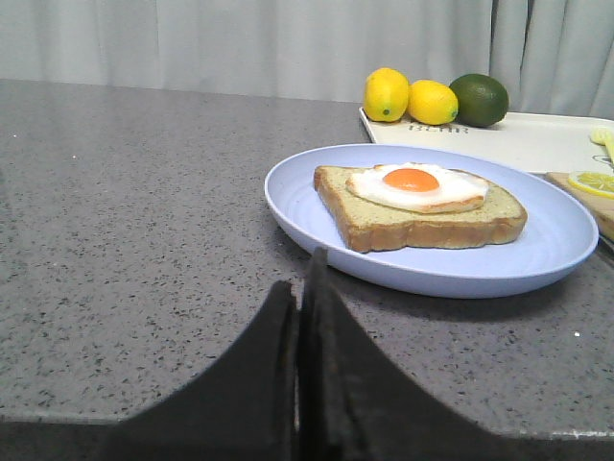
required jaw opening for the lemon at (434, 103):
6 cm
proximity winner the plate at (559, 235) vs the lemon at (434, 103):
the plate
